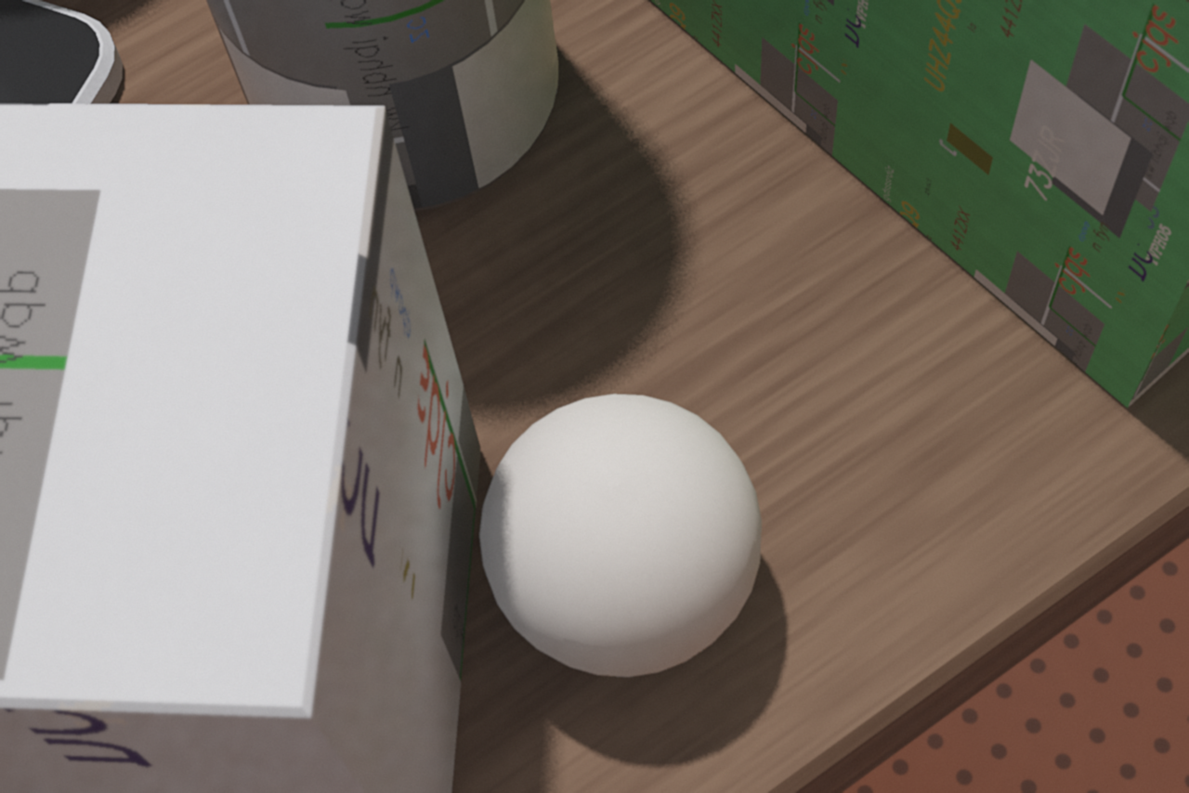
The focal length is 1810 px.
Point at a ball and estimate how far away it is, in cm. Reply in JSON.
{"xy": [620, 535], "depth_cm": 23.7}
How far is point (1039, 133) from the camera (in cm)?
25.0
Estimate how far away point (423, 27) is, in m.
0.260
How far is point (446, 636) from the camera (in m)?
0.254
